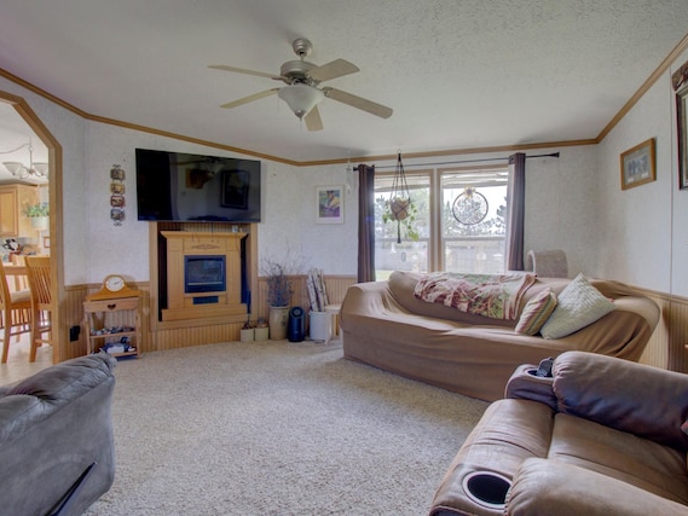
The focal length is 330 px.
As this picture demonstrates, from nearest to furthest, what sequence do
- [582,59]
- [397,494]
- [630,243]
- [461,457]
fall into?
1. [461,457]
2. [397,494]
3. [582,59]
4. [630,243]

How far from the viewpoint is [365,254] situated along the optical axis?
14.7ft

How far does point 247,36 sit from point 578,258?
4061 mm

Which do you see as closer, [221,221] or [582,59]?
[582,59]

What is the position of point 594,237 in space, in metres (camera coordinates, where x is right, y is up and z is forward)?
(2.88, 0.24, 3.85)

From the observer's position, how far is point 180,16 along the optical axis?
1.85 metres

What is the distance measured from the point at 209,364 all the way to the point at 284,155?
2812mm

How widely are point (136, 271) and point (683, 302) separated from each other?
15.7 ft

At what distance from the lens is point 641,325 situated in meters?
2.09

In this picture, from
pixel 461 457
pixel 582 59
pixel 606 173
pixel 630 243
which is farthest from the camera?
pixel 606 173

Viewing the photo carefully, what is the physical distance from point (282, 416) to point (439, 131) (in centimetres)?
317

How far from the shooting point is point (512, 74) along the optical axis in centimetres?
245

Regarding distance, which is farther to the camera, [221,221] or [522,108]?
[221,221]

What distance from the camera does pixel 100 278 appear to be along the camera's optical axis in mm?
3495

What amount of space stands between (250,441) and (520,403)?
1506 millimetres

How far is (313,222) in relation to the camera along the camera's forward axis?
4.82 m

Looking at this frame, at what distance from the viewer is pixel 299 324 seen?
13.9ft

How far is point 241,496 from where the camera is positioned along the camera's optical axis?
61.2 inches

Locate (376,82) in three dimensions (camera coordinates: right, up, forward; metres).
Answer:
(0.25, 1.36, 2.59)

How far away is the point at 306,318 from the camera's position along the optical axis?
4538mm

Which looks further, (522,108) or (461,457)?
(522,108)

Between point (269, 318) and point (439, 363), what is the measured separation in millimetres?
2471

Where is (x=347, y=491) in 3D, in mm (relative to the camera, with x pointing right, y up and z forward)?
(17, -1109, 1585)
